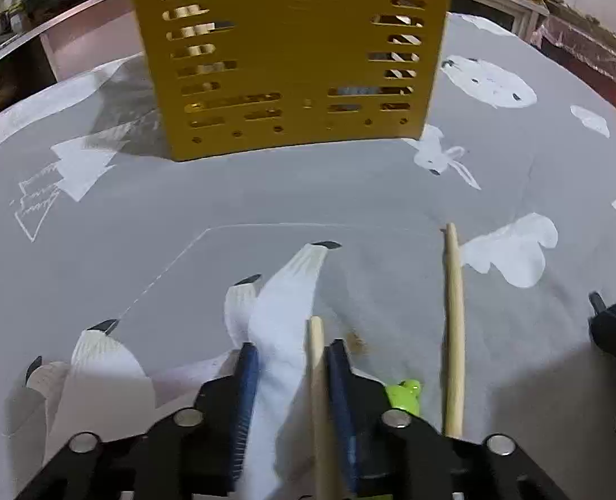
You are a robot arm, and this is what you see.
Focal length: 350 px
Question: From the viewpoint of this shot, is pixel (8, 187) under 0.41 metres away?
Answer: Yep

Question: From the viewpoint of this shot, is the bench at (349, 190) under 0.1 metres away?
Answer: Nope

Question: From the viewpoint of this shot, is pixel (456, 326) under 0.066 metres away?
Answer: Nope

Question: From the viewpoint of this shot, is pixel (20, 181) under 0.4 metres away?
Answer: Yep

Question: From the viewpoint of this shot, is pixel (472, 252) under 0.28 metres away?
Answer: Yep

